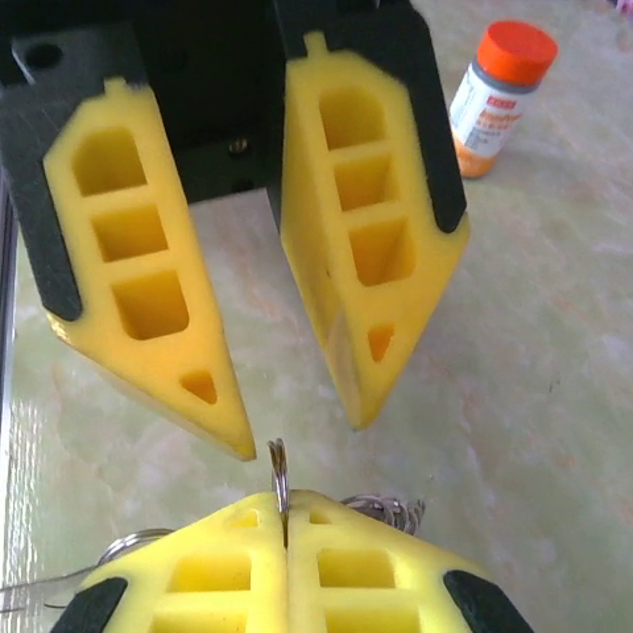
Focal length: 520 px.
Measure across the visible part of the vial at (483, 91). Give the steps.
Physical size ~ 5.0 cm
Edges: (463, 80), (521, 114)
Size in the image = sqrt((521 - 463)**2 + (114 - 80)**2) = 67 px
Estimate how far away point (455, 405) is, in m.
0.319
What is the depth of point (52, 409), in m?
0.287
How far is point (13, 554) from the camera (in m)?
0.247
